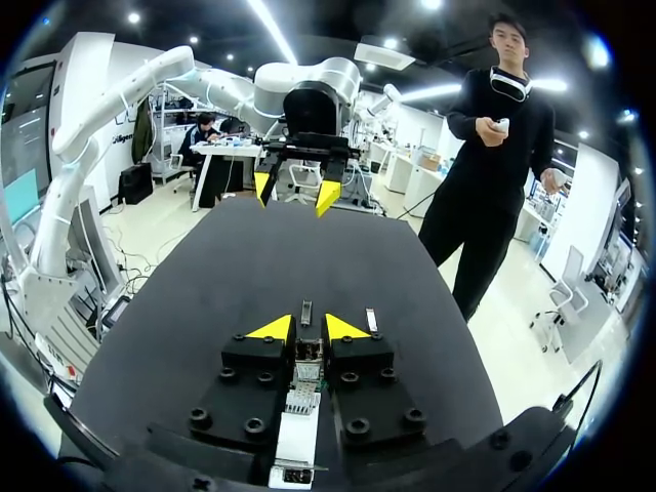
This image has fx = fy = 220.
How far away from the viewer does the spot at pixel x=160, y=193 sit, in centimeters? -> approximately 259.6 centimeters
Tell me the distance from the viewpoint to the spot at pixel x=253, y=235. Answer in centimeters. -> approximately 54.5 centimeters
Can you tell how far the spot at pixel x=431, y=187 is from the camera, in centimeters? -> approximately 269.6 centimeters
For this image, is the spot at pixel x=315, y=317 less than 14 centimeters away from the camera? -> no
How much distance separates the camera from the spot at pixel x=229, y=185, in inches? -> approximately 88.9 inches
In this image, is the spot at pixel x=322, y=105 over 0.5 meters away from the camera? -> no
